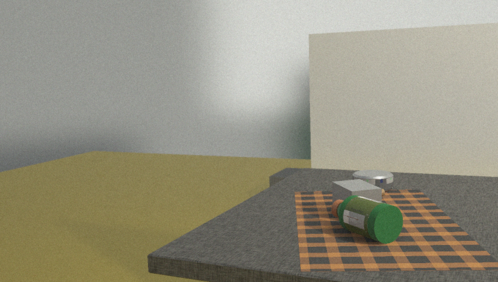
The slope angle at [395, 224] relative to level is 90°.
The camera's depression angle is 8°.
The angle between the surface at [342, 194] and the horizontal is 90°.
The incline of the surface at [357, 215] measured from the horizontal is 69°.
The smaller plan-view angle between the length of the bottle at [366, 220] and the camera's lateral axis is 60°.
